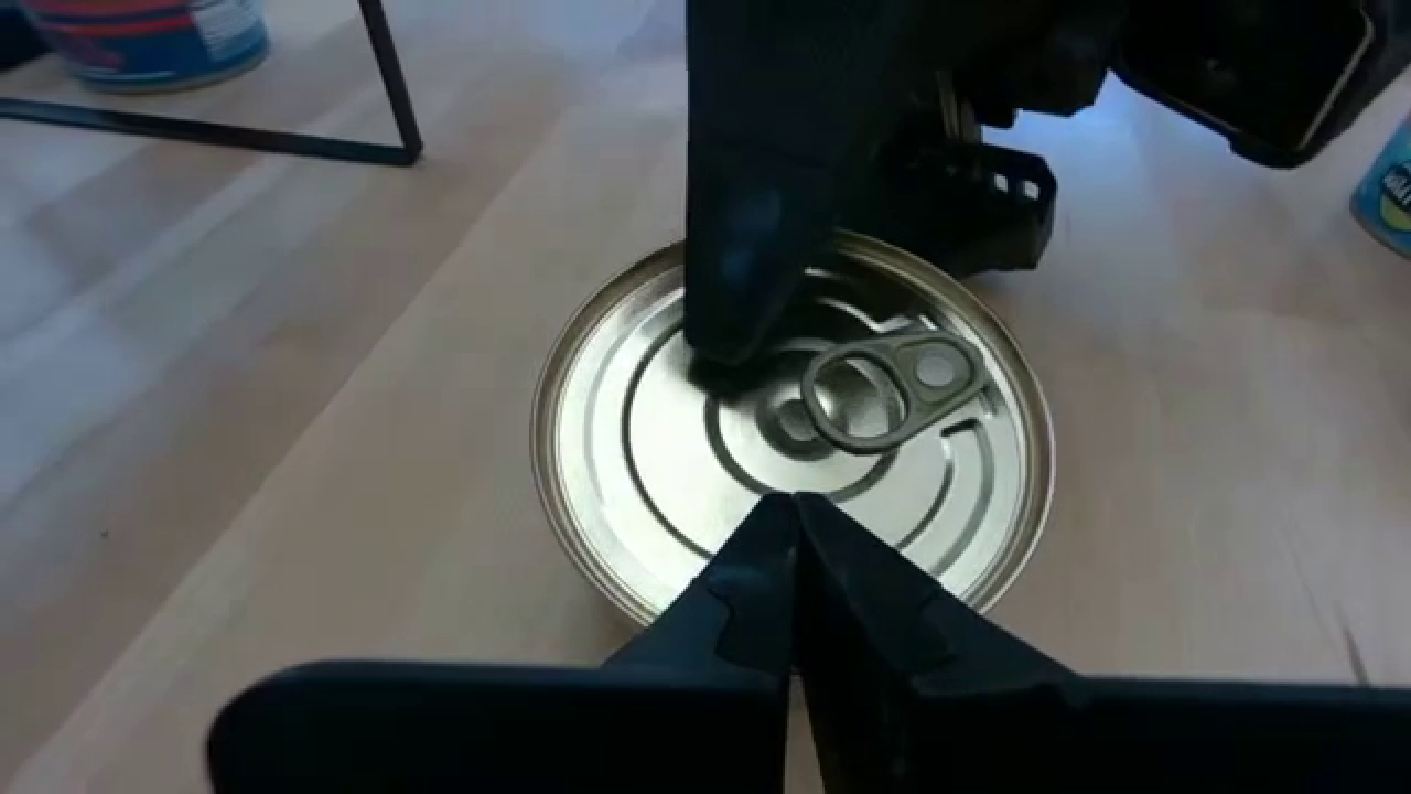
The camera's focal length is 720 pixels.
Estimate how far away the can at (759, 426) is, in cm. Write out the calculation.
Actual size ≈ 9.2 cm
Edges: (535, 436), (1048, 415)
Size in the image = √((1048 − 535)² + (436 − 415)²) = 513 px
Distance from the camera = focal length × actual size / size in the image = 720 × 9.2 / 513 = 12.9 cm
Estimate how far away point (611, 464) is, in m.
0.13
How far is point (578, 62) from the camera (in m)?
0.28
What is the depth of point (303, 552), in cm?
14.0
